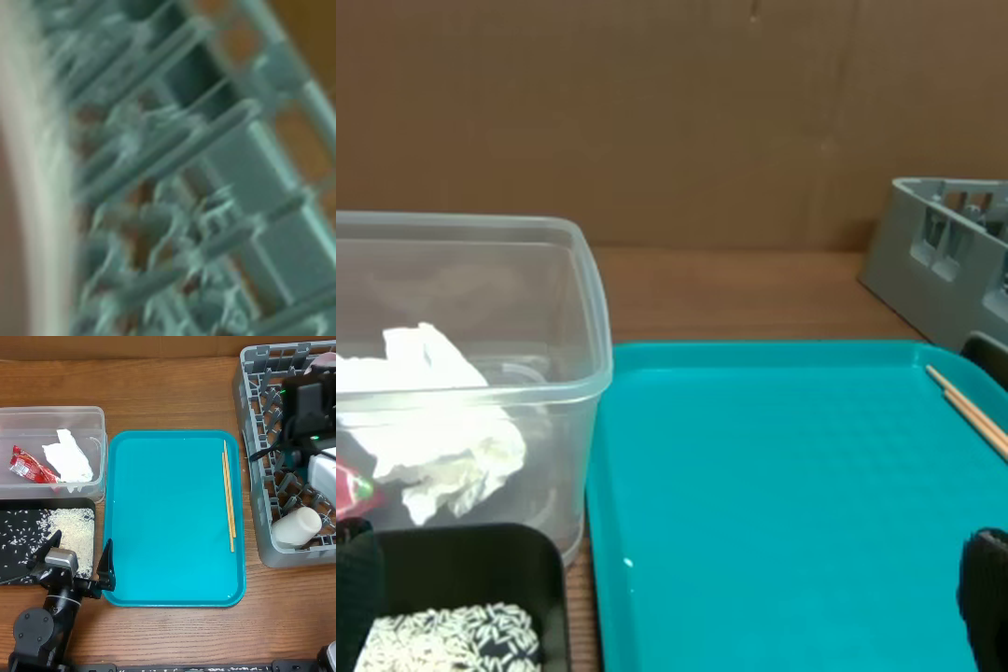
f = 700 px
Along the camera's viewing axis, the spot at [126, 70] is 428 millimeters out.
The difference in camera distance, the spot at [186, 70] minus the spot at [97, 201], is 66 millimeters.
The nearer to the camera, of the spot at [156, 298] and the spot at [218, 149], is the spot at [156, 298].
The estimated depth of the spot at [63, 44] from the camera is 402 millimeters.
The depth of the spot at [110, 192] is 375 millimeters.
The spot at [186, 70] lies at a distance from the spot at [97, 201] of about 114 millimeters.
